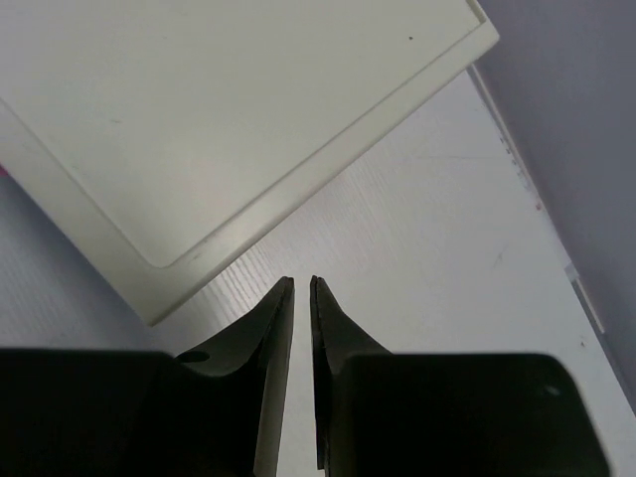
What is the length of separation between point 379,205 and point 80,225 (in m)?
0.25

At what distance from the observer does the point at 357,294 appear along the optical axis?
30.3 cm

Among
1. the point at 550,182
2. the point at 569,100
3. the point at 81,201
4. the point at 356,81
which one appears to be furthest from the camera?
the point at 550,182

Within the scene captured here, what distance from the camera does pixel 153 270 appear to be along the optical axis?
0.10 meters

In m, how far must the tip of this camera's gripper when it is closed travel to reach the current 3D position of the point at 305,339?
0.14

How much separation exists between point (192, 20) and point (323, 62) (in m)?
0.04

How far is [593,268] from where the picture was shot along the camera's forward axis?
1.326 feet

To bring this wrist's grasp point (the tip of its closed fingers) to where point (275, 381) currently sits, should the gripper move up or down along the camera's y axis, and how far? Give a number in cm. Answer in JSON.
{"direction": "down", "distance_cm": 1.9}

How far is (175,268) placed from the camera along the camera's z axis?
105 mm

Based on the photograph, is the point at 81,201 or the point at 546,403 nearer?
the point at 546,403

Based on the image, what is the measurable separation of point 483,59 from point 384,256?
23.9 centimetres

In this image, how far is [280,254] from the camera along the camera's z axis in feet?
0.93

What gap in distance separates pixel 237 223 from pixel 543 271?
1.190 feet

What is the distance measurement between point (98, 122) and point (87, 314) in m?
0.17

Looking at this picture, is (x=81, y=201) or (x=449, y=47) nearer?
(x=81, y=201)

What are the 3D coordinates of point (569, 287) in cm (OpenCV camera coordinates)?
(25.5, 4.4, 39.1)

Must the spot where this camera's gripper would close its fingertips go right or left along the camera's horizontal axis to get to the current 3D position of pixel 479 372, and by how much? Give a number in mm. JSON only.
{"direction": "right", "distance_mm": 20}

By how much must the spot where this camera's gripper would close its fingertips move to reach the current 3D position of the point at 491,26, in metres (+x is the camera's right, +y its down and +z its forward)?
(0.076, -0.105, 0.006)

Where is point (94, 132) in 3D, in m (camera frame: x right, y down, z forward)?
(-0.059, -0.030, 0.102)

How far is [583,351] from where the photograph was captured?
38.7cm

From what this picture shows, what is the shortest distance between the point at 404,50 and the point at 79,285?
222mm

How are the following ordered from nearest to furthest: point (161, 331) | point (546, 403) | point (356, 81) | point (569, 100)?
point (546, 403), point (356, 81), point (161, 331), point (569, 100)

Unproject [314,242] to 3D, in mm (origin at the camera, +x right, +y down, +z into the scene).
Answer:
(-3, -1, 295)

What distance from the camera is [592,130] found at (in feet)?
1.12

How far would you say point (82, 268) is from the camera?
236 mm

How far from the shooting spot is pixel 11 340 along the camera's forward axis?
0.22 m

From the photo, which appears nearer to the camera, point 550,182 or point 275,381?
point 275,381
